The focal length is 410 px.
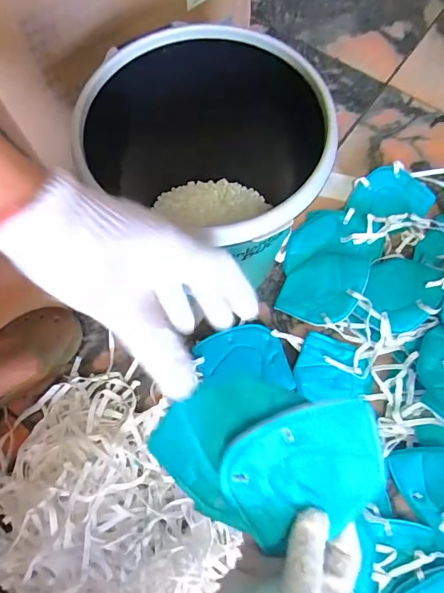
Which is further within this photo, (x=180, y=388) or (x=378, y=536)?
(x=378, y=536)

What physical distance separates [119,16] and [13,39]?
5.52 inches

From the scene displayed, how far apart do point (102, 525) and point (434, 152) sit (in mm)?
708

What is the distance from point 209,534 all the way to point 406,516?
23.7 centimetres

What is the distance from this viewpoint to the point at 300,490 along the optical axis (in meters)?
0.298

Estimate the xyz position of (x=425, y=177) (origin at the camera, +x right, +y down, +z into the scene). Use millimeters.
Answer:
(319, -185, 648)

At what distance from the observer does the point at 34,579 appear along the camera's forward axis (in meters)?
0.445

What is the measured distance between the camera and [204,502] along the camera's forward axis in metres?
0.323

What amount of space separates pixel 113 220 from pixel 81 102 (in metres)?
0.255

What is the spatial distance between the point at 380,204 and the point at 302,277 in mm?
168

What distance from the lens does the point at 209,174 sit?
61.3 cm

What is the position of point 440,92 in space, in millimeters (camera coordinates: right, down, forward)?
(381, -356, 723)

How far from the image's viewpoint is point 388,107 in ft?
2.306

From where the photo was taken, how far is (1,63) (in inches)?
17.55

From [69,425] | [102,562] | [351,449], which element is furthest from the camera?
[69,425]

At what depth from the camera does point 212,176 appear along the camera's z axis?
0.616 meters

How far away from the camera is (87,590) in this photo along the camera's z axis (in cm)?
45.0

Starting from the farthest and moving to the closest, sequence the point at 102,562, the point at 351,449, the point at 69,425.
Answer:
the point at 69,425
the point at 102,562
the point at 351,449

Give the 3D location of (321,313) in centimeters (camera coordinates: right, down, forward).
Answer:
(13.5, 2.3, 56.2)

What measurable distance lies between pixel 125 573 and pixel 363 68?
2.749 ft

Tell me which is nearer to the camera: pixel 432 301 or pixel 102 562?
pixel 102 562

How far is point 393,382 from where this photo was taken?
1.751 feet

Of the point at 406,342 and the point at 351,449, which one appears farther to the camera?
the point at 406,342
